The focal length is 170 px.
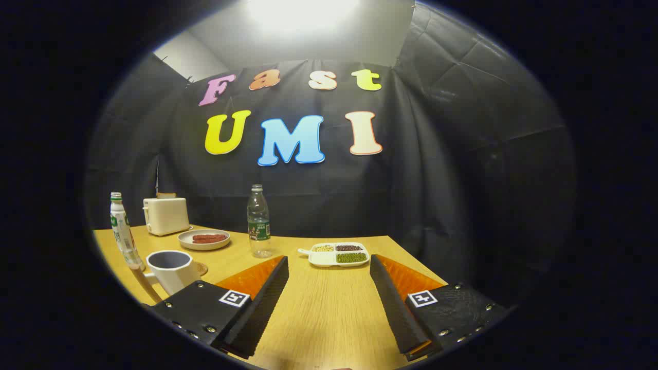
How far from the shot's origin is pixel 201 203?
0.696 meters

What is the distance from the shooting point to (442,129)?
24.10 inches

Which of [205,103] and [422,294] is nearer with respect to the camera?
[422,294]

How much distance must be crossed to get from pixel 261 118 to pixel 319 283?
91.9 cm

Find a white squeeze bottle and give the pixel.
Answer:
(123, 234)

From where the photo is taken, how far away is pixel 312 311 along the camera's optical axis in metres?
0.178

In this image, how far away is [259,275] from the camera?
0.101 metres

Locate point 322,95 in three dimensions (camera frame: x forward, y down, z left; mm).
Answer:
(842, -652, 63)

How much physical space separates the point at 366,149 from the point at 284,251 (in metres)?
0.652

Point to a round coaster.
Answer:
[200,268]

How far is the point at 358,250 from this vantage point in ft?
1.289

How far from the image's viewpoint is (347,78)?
869mm

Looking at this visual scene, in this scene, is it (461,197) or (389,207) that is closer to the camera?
(461,197)

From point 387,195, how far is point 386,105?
23.66 inches

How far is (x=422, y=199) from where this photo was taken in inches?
28.10

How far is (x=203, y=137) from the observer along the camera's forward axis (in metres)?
0.738

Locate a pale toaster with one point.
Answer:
(165, 215)

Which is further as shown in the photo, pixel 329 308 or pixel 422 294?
pixel 329 308

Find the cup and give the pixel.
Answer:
[171, 270]

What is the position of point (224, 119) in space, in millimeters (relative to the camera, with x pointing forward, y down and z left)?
(773, -499, 653)

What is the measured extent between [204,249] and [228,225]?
0.390 metres
